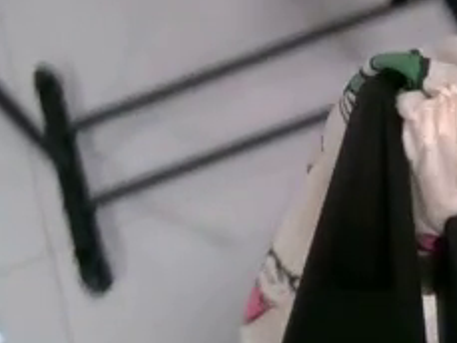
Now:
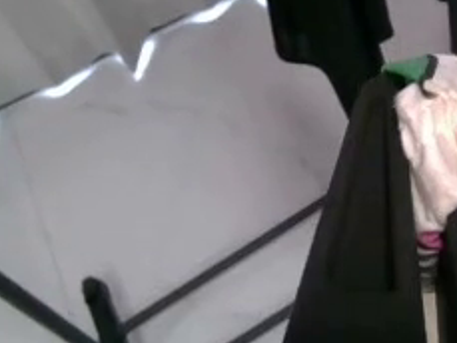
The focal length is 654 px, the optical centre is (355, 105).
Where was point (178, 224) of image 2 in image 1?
[151, 34]
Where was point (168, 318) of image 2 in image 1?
[125, 125]
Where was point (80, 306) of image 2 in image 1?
[29, 89]
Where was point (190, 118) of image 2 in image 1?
out of view
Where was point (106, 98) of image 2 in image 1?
out of view
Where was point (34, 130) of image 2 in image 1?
out of view
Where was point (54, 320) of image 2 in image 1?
[2, 95]
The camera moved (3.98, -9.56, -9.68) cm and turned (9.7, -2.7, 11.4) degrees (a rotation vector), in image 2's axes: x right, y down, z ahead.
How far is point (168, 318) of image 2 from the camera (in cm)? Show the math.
Match in image 1: (125, 125)
Lens distortion: small
Without the rotation = (125, 125) rotated by (-9.7, 2.7, -11.4) degrees = (173, 279)
Disparity in y = 279 - 318 = -39 px
Pixels from centre = 279 - 105 = 174 px
Depth = (focal length * move down - pixels from centre * move ahead) / disparity = (654 * (-9.56) - 174 * (-9.68)) / (-39) = (-6252.24 - (-1684.32)) / (-39) = -4567.92 / (-39) = 117.1 cm
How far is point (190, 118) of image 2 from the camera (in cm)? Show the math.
Match in image 1: out of view, so can't triangulate
Estimated depth ~ 146.0 cm
